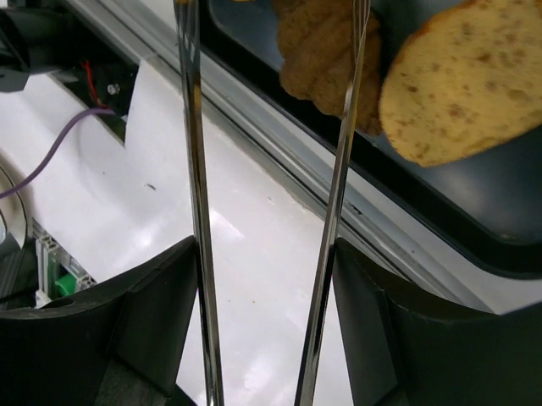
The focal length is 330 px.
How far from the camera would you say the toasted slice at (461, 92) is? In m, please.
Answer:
0.191 m.
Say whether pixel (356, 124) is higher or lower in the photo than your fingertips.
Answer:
Higher.
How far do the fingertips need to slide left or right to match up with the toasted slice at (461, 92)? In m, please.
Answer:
0.112 m right.
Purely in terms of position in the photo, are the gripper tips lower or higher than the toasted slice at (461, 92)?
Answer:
Lower.
